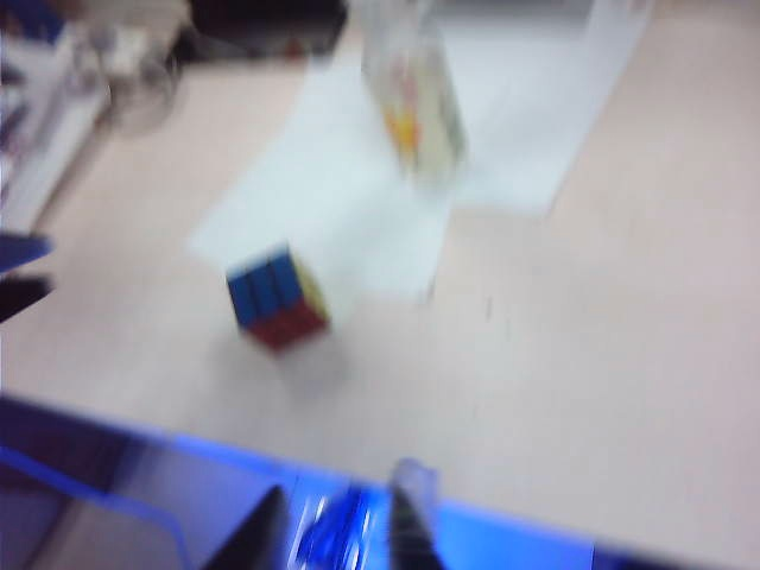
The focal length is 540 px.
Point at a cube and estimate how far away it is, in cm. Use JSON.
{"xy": [278, 303], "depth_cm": 40.9}
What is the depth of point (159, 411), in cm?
46.5
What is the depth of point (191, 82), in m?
0.690
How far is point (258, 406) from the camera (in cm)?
43.9
